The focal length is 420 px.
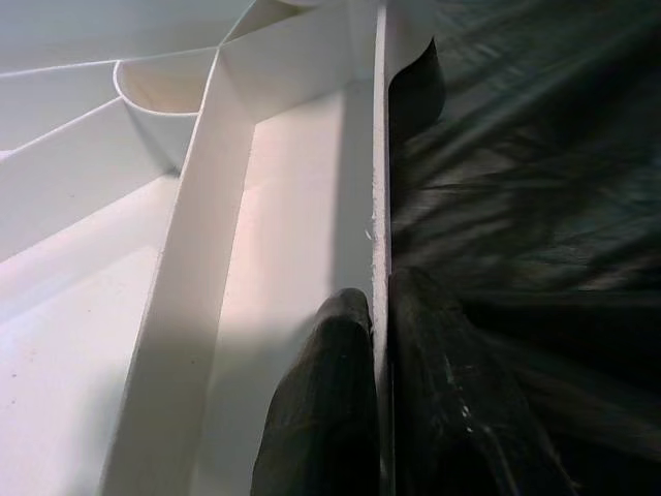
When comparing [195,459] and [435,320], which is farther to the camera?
[195,459]

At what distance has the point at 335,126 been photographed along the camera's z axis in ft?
0.597

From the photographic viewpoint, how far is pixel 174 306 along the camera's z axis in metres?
0.113

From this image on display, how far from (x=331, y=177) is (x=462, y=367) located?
0.117 meters

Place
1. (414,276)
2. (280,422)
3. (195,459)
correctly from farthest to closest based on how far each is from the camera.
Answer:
(195,459), (414,276), (280,422)

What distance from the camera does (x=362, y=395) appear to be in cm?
6.3

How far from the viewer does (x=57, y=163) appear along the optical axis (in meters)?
0.176

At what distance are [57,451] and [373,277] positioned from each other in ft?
0.379

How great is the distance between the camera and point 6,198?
169 millimetres

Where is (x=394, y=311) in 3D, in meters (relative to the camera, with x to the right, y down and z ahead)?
(0.011, 0.012, 0.079)

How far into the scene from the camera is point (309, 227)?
0.154 metres

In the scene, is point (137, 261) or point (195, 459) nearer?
point (195, 459)

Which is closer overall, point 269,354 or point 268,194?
point 269,354

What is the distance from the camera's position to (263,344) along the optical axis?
0.130m

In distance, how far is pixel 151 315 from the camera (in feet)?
0.338

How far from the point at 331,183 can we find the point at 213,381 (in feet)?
0.274

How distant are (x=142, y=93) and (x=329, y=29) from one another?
0.088m

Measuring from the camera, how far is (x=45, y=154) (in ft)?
0.564

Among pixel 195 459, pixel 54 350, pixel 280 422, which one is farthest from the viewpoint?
pixel 54 350

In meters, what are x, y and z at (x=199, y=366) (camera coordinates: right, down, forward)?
(-0.040, 0.035, 0.124)

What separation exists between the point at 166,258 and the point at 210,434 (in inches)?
1.95

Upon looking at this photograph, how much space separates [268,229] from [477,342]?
0.347 ft

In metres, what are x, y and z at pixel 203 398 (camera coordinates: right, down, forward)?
(-0.038, 0.044, 0.122)
